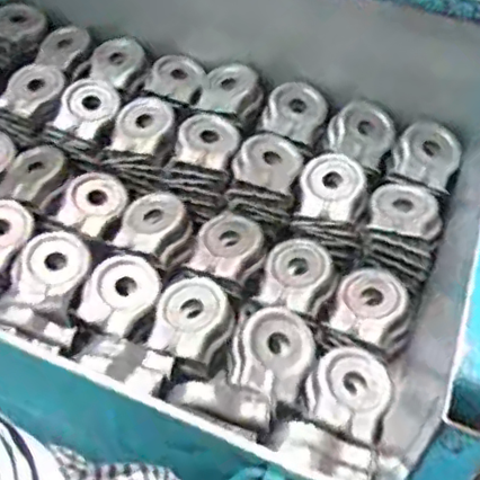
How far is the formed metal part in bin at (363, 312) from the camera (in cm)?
89.5
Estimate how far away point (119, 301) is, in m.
0.869
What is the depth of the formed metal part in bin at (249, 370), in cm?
80.8
